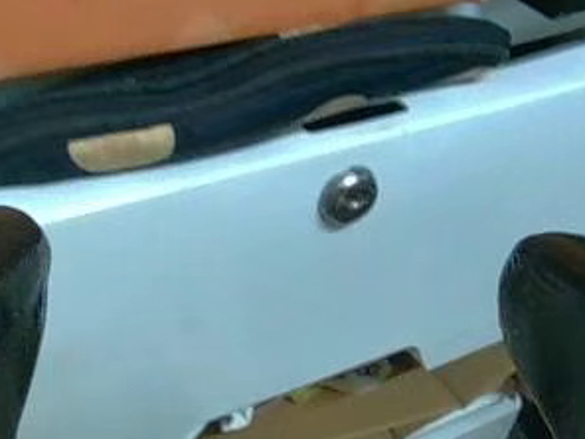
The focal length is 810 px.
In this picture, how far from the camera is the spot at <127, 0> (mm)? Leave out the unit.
208
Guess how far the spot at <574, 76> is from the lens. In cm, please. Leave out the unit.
29.3
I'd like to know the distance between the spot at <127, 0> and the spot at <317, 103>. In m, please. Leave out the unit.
0.065
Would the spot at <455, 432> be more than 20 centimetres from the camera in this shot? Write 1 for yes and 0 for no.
1
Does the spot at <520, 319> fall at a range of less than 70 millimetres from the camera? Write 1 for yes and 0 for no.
0
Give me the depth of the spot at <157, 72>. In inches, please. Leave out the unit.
9.1
